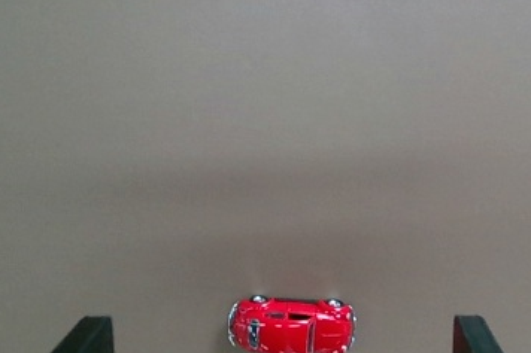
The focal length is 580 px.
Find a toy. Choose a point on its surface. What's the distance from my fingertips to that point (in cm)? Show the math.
Where the fingertips would meet: pixel (284, 328), depth ≈ 16.4 cm
Toy: pixel (290, 325), depth ≈ 50.0 cm
Ahead = object depth − fingertip depth = 50.0 − 16.4 = 33.6 cm
Right of the fingertips ≈ -1.6 cm
Down from the fingertips ≈ 12.4 cm
Straight-line distance = √(ahead² + right² + down²) = √(33.6² + (-1.6)² + 12.4²) = 35.9 cm
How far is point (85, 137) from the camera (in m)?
0.509
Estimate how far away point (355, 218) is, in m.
0.528
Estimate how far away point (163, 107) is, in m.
0.510
